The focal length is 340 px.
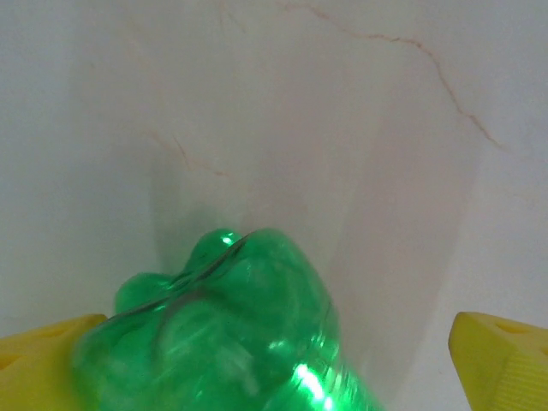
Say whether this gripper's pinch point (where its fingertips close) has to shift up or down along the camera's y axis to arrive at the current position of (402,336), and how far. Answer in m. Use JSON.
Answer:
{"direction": "down", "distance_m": 0.025}

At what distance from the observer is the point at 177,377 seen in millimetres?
89

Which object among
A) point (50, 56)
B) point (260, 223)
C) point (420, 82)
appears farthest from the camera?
point (420, 82)

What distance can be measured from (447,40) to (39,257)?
179 mm

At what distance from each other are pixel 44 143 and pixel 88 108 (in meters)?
0.016

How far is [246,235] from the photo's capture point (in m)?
0.119

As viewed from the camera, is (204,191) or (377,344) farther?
(377,344)

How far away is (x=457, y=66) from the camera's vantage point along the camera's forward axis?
0.153 metres

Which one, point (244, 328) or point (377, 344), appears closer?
point (244, 328)

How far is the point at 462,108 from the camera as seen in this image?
0.156 metres

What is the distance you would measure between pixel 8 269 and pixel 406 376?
0.161m

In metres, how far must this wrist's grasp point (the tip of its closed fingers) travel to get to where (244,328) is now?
0.014

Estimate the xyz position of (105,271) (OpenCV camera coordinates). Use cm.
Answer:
(-5.2, 2.0, 10.4)

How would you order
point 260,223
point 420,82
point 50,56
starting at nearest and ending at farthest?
1. point 50,56
2. point 260,223
3. point 420,82

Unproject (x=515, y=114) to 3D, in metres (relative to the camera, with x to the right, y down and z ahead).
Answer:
(0.123, -0.046, 0.171)

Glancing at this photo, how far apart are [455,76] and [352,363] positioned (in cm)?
13.7

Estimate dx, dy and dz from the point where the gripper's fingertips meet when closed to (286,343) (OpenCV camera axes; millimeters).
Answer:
(2, 11, 18)

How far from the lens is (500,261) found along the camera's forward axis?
0.174 meters

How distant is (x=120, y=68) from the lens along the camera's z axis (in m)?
0.101

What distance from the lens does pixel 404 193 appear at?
0.146 metres

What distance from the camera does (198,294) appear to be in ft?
0.326

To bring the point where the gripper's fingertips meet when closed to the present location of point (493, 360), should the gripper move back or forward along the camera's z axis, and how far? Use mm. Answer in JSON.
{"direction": "back", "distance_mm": 18}

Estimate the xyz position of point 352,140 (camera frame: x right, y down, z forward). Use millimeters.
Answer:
(31, -26, 134)

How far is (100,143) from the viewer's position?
0.101 metres

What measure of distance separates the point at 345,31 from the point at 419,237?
93mm

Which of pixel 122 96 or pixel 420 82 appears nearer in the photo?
pixel 122 96

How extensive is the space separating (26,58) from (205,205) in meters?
0.065
